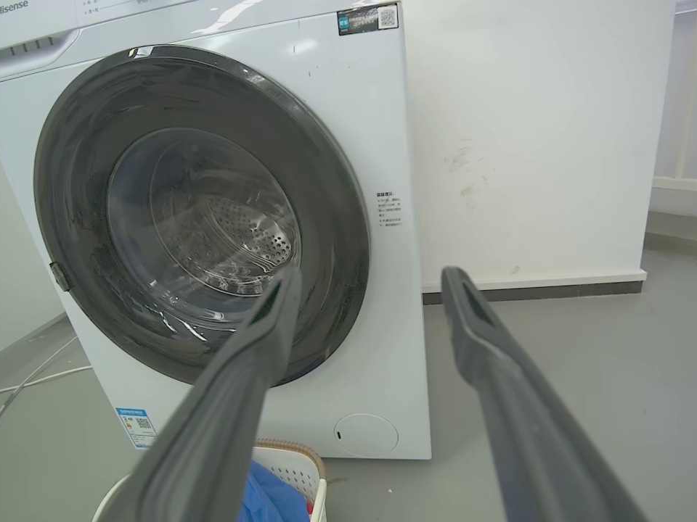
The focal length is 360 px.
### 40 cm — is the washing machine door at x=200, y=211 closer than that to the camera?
No

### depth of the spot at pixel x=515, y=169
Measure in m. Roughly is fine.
0.97 m

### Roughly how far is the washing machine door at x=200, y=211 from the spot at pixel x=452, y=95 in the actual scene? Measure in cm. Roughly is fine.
71 cm

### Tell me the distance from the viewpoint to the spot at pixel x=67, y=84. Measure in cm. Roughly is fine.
46 cm

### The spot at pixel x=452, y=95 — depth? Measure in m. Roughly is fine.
0.92 m

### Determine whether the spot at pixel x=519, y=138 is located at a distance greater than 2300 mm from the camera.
No

